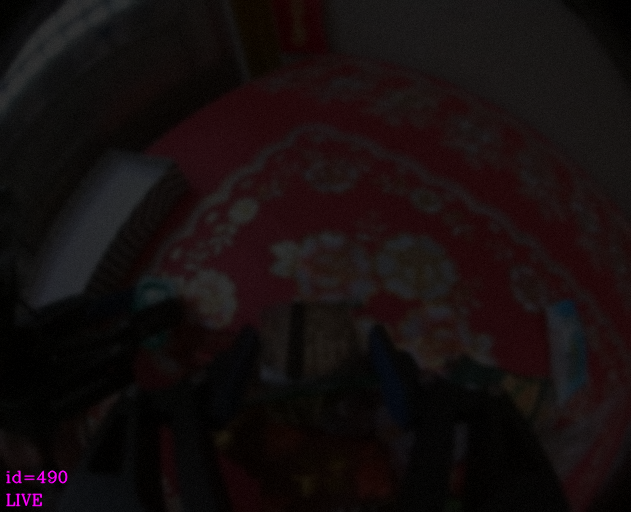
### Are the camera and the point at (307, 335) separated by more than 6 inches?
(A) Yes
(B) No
B

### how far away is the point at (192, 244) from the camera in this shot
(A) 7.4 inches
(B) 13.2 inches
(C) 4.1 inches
A

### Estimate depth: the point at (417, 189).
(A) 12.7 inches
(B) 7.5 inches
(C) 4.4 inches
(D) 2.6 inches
B

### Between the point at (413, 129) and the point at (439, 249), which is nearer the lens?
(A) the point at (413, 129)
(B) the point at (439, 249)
B

